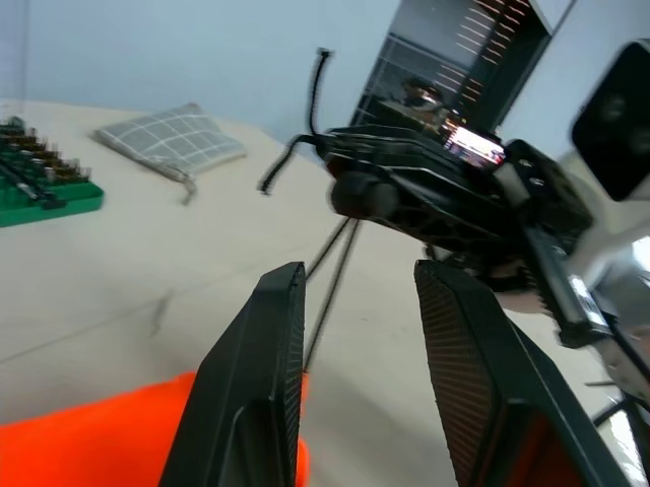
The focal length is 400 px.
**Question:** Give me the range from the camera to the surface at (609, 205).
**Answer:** Approx. 137 millimetres

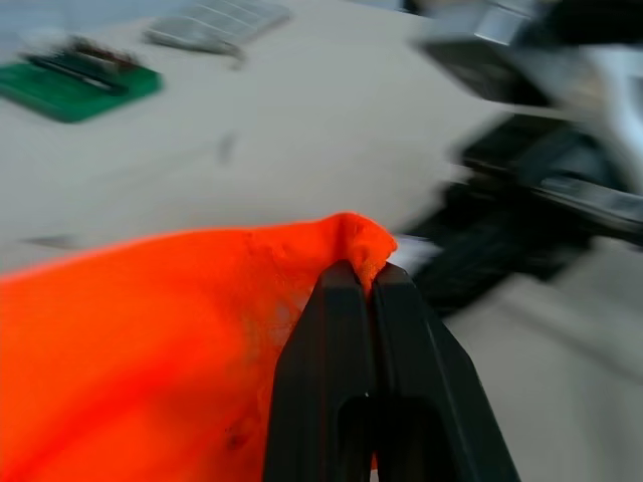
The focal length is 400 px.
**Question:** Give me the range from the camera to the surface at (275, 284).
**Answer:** Approx. 119 millimetres

